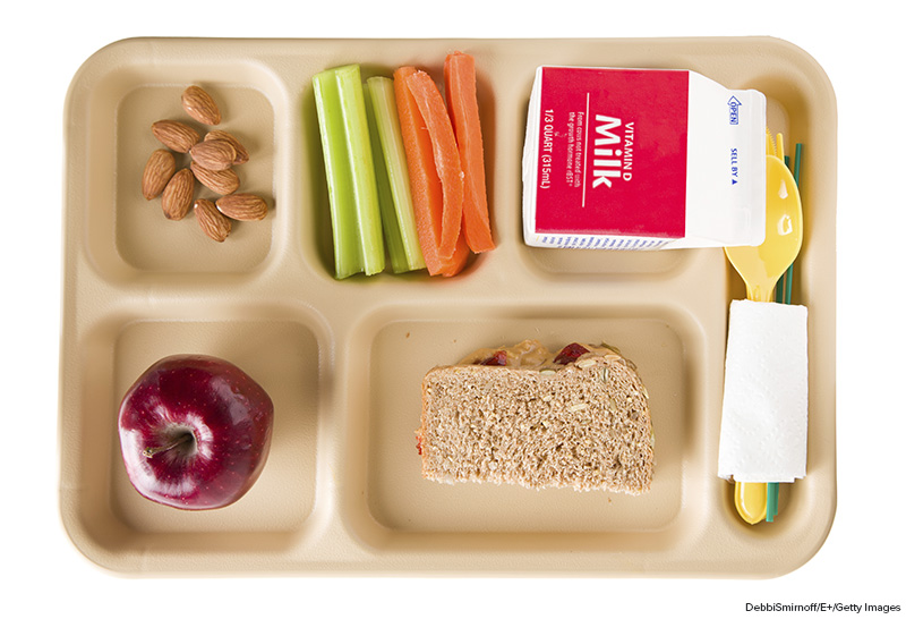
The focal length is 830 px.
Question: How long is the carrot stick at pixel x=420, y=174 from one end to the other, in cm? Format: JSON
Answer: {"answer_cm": 9.6}

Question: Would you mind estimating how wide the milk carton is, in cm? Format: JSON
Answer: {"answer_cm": 7.6}

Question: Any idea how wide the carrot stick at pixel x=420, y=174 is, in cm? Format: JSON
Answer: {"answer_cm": 1.3}

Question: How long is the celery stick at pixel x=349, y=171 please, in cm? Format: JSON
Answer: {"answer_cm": 9.5}

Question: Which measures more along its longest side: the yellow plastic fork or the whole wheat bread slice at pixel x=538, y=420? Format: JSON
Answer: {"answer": "yellow plastic fork"}

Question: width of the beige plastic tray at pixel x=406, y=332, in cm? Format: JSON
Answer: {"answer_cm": 25.1}

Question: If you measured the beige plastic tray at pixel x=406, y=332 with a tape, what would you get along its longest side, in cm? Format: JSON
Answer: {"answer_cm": 36.5}

